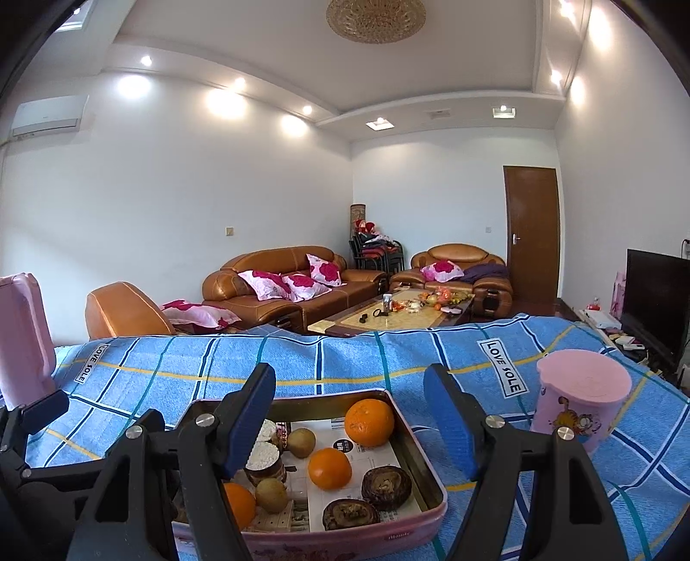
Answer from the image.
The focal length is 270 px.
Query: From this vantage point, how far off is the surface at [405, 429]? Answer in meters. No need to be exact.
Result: 0.19 meters
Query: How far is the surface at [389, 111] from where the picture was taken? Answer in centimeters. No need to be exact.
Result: 306 centimeters
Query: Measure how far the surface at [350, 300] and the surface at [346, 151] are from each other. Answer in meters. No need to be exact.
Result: 2.99 meters
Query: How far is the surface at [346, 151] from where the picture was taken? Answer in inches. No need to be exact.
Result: 166 inches
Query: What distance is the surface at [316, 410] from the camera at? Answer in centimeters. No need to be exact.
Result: 25 centimeters
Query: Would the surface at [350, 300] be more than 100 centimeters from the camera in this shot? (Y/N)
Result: Y
